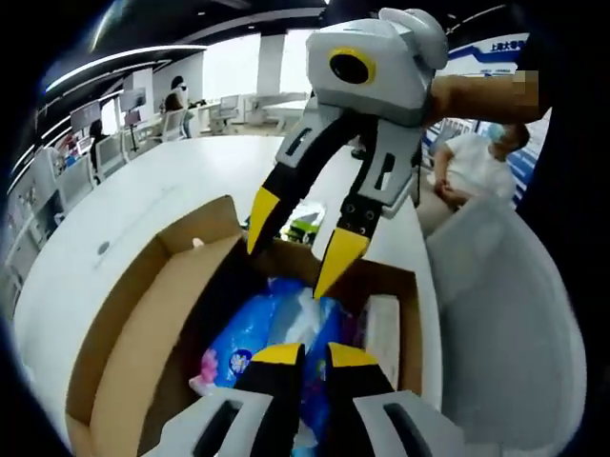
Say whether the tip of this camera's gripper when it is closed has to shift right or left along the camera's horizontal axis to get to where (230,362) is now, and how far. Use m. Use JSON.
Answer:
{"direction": "left", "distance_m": 0.052}

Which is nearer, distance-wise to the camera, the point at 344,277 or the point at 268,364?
the point at 268,364

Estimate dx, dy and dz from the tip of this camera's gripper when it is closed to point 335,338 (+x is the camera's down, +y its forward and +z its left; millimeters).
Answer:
(11, 7, -16)

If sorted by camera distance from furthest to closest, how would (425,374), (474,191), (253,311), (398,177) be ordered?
(474,191) → (425,374) → (253,311) → (398,177)

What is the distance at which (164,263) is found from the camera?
0.217 metres

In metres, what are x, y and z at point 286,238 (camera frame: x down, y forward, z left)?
(-0.017, 0.292, 0.042)

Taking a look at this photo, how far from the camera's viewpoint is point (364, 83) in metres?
0.081

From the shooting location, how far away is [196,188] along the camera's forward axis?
0.391 m

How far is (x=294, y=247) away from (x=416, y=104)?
0.445 feet

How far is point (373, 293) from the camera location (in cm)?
17.5

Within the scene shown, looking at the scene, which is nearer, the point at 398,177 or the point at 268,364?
the point at 268,364

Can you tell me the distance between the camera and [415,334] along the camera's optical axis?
0.412 feet

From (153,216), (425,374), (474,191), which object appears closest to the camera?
(425,374)

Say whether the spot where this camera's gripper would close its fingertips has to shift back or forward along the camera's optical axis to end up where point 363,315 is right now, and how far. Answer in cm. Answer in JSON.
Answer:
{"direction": "forward", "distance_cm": 4.2}

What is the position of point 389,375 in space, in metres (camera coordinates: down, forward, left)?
(0.089, 0.116, -0.052)

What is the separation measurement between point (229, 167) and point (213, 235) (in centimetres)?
38.2

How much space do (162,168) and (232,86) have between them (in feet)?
14.700

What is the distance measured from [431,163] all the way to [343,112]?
1790 mm

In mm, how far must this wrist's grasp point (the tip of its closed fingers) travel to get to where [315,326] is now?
10

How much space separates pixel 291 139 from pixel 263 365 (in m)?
0.142

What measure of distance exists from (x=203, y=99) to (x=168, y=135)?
2.161m

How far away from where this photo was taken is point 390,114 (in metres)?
0.099

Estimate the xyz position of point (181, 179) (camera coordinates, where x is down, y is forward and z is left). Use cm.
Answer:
(-18.7, 42.5, 35.5)

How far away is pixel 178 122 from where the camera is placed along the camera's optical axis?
1.824m

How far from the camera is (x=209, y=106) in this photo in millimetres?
2809

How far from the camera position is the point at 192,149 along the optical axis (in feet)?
1.979

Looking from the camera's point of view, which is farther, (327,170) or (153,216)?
(327,170)
